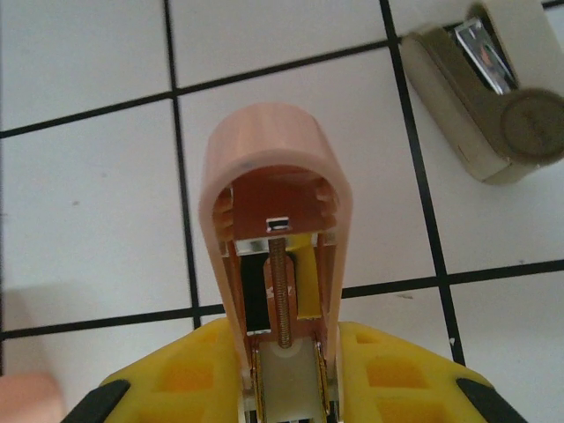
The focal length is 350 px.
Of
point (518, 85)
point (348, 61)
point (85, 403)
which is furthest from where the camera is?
point (348, 61)

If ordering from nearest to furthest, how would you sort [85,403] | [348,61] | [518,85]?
[85,403] → [518,85] → [348,61]

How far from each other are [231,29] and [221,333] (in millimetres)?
139

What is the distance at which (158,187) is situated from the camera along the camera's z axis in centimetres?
15.8

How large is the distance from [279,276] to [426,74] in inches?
4.07

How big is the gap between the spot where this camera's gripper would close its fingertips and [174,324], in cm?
7.4

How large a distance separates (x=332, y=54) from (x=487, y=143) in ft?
0.247

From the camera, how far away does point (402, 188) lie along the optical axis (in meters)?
0.138

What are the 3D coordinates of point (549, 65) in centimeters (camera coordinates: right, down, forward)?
(8.8, -4.9, 11.3)

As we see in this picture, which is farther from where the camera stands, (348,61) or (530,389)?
(348,61)

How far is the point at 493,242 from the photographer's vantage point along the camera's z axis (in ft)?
0.424

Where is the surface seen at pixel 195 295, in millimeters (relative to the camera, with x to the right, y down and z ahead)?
(-37, 34, 148)

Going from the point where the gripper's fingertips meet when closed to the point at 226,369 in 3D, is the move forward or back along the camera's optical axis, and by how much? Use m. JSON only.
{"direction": "back", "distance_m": 0.025}

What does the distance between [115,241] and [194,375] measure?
0.352ft

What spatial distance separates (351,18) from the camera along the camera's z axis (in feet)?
0.496

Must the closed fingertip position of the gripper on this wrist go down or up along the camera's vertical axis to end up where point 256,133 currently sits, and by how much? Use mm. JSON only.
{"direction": "up", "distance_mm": 47}

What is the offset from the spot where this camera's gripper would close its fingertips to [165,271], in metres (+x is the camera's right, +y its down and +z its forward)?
(-0.053, -0.010, 0.059)

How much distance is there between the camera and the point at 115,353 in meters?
0.151

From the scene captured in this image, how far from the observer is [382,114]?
143 millimetres

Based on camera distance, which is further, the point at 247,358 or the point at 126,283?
the point at 126,283

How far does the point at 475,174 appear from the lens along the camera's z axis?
130mm

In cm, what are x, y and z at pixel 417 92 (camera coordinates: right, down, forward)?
(5.5, -5.0, 14.1)

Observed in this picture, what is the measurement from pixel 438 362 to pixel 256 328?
38 millimetres

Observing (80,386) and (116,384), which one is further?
(80,386)

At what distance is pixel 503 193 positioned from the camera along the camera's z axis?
13.1 cm

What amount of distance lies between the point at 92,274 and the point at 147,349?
0.141 feet

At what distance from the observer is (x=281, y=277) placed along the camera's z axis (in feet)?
0.233
